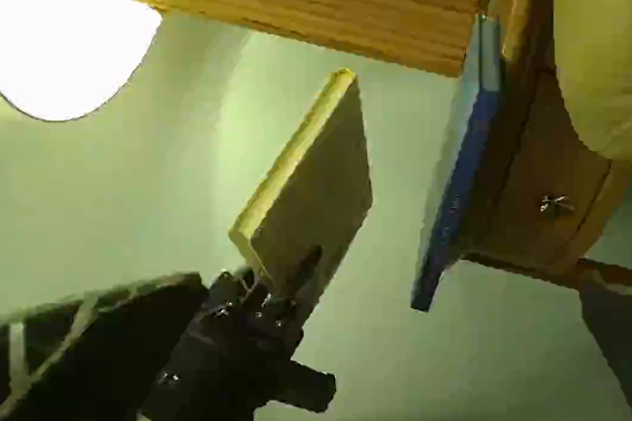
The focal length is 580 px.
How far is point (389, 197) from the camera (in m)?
0.983
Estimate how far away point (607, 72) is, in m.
0.211
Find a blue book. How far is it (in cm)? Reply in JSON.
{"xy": [473, 108], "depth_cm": 37.7}
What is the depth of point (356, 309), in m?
0.927
